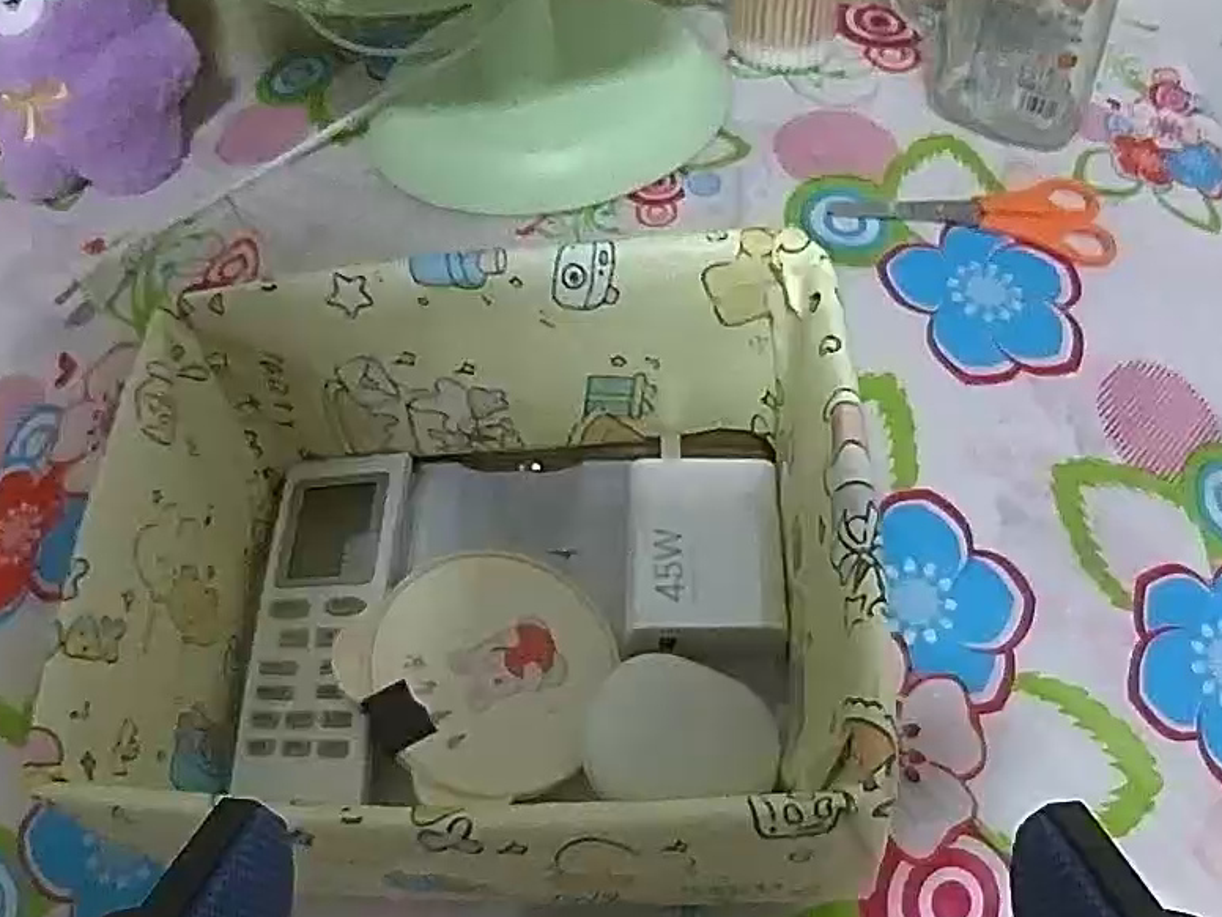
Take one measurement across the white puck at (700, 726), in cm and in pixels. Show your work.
Physical size ≈ 5.2 cm
Endpoints: (586, 726), (778, 726)
Size in the image = 778 - 586 = 192 px
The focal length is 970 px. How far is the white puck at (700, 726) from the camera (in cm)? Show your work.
Depth = focal length · physical size / size in the image = 970 · 5.2 / 192 = 26.3 cm
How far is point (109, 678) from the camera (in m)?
0.21
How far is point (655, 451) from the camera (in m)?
0.32
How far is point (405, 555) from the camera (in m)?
0.29
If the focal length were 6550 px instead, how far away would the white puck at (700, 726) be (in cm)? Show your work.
Depth = focal length · physical size / size in the image = 6550 · 5.2 / 192 = 177.4 cm
